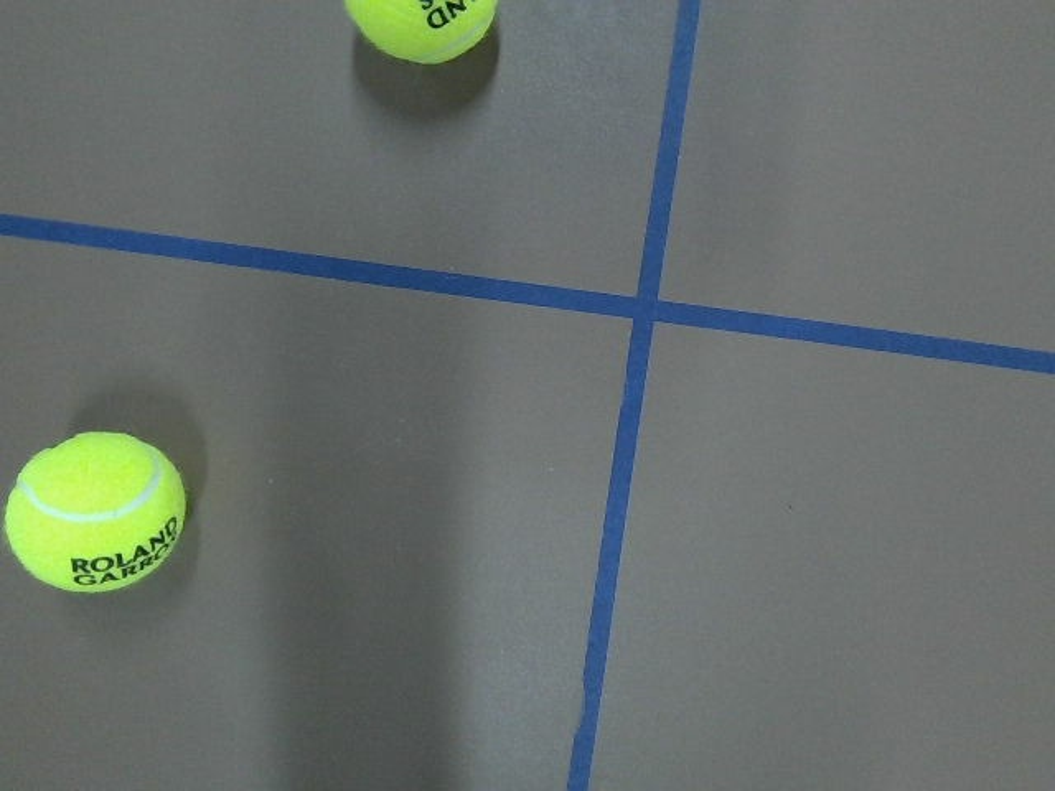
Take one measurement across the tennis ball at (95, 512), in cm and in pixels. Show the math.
True size ≈ 6.6 cm
Edge pixels: (95, 432), (95, 590)
Apparent size = 590 − 432 = 158 px
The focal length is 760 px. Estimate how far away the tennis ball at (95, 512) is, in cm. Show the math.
Distance from the camera = focal length × true size / apparent size = 760 × 6.6 / 158 = 31.7 cm
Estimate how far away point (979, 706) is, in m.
0.369
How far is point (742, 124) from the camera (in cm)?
35.8
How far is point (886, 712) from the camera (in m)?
0.369
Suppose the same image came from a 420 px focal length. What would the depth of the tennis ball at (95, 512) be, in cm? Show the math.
Distance from the camera = focal length × true size / apparent size = 420 × 6.6 / 158 = 17.5 cm
